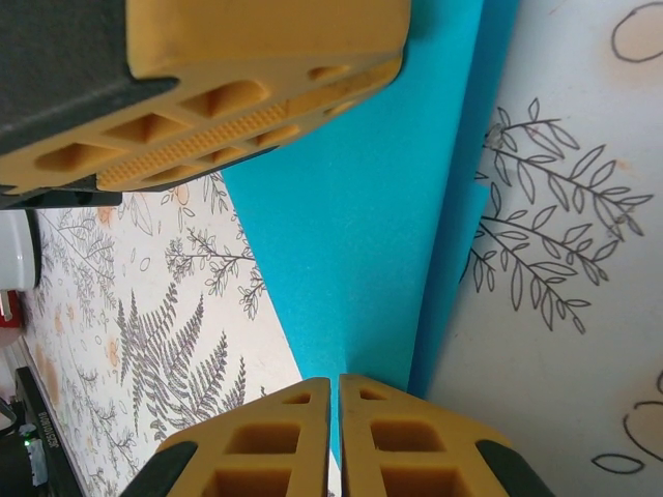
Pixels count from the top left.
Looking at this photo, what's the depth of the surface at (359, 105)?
7.9 centimetres
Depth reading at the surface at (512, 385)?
7.6 centimetres
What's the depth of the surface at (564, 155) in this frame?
6.7 centimetres
